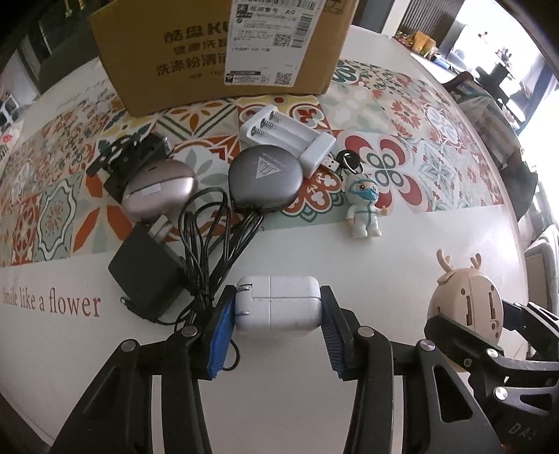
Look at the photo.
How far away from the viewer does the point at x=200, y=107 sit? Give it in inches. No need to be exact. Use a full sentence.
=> The z-distance from the camera to the point at x=200, y=107 is 8 in.
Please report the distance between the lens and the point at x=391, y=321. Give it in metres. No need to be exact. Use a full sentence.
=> From where the picture was taken, the point at x=391, y=321 is about 0.15 m away.
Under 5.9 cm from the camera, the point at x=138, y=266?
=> no
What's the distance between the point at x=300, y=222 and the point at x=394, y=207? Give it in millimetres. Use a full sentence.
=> The actual distance between the point at x=300, y=222 and the point at x=394, y=207 is close to 93 mm.
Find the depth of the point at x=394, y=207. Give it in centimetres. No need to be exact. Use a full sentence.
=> Measured from the camera, the point at x=394, y=207 is 18 cm away.
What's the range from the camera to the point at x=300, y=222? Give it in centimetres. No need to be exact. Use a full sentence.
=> The z-distance from the camera to the point at x=300, y=222 is 16 cm.
